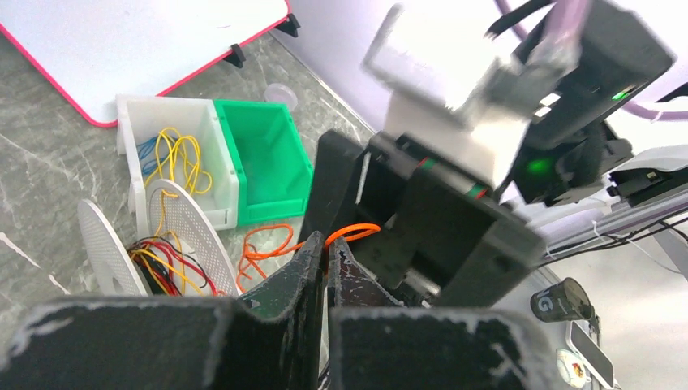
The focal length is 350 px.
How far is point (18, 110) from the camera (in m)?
0.44
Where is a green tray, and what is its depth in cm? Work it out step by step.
Location: (273, 166)
Opposite edges: (257, 103), (279, 218)
Span in pixels = √((279 − 257)² + (218 − 103)²) = 117 px
Actual span ≈ 18.3 cm
Distance = focal length × actual span ÷ span in pixels = 350 × 18.3 ÷ 117 = 54.7 cm
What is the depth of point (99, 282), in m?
0.38
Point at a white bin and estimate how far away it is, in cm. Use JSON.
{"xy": [149, 114], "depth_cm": 46.6}
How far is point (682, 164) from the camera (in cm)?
35.7
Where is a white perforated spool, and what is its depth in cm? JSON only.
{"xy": [187, 223], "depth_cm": 31.1}
